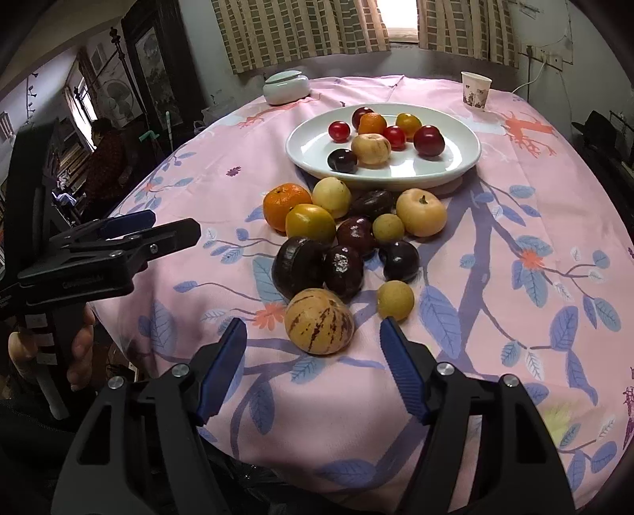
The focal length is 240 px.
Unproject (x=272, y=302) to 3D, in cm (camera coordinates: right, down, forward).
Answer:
(-3.1, 3.2, 18.0)

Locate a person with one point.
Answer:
(105, 159)

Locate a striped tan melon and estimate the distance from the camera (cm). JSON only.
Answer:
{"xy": [319, 321], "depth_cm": 12.6}

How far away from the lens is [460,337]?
13.4cm

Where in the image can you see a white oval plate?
(396, 174)

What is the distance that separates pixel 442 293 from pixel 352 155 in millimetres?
177

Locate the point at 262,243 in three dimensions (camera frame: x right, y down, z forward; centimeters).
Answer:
(-4.9, -1.5, 22.7)

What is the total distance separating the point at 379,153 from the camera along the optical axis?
24.8 centimetres

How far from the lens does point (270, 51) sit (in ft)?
3.19

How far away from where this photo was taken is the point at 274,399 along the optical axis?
0.382 feet

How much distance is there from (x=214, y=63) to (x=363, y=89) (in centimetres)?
135.0

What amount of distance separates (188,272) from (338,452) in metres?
0.21

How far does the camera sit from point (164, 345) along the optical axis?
0.16 metres

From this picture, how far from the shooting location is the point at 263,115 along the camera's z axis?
0.54 m

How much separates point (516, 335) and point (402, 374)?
114 mm

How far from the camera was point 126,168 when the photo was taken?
142.2 cm

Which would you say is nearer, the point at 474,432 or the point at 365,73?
the point at 474,432

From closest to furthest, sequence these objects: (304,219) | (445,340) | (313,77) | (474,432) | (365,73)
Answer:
(474,432), (445,340), (304,219), (365,73), (313,77)

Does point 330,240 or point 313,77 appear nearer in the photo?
point 330,240

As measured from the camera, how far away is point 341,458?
8.7 centimetres
